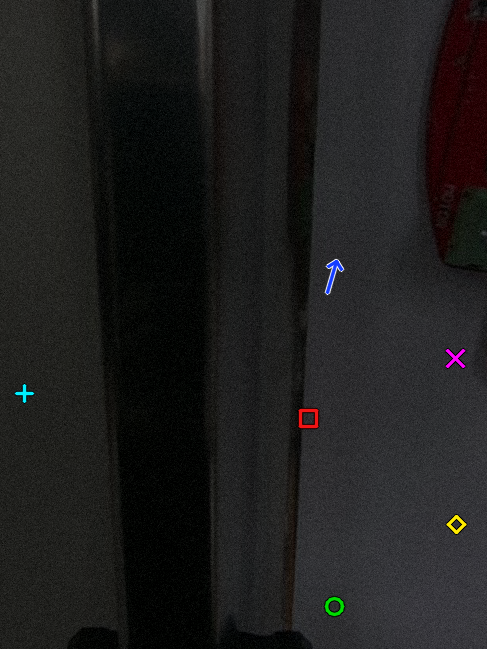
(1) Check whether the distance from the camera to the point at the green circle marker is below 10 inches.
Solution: Yes
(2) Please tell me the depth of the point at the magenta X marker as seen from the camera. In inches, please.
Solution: 4.0 inches
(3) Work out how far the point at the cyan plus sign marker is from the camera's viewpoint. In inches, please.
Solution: 4.1 inches
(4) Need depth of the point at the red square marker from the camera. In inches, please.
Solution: 4.1 inches
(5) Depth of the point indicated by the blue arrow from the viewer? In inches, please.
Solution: 3.8 inches
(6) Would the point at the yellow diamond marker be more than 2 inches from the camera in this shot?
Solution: Yes
